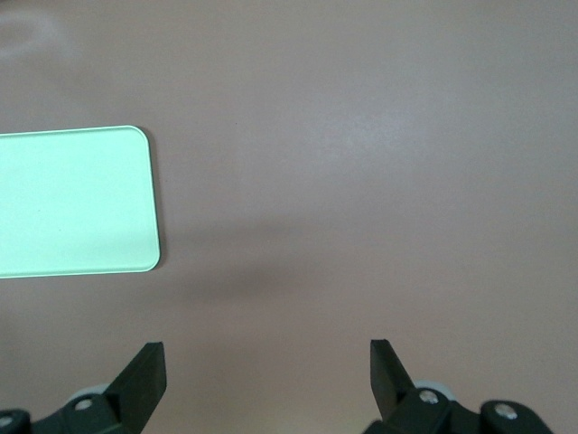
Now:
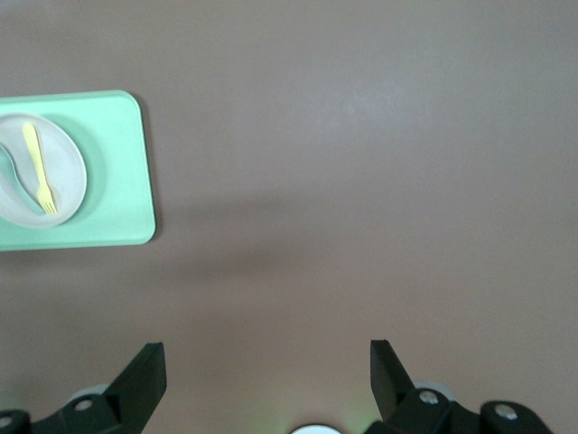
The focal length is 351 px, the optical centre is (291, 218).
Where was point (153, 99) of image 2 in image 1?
[161, 133]
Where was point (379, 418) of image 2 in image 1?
on the gripper
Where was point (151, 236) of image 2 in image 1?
[155, 264]
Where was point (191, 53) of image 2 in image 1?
[198, 90]
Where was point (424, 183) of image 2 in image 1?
[422, 212]
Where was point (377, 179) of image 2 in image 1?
[377, 208]
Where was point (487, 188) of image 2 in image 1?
[483, 217]
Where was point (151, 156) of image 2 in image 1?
[157, 187]
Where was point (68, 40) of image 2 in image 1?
[82, 78]
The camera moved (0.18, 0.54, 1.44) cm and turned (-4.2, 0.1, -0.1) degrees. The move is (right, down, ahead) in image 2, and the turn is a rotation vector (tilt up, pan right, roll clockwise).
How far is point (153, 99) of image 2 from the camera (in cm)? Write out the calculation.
Match in image 1: (161, 133)
Lens distortion: small
With the camera's turn undone = (161, 133) rotated by (4.2, -0.1, 0.1) degrees = (158, 105)
Shift in y = 105 − 99 = 6 px, too small to triangulate
Depth ≈ 58.8 cm
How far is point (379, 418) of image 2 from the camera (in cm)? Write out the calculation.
Match in image 1: it moves with the camera, so can't triangulate
Depth ≈ 69.6 cm
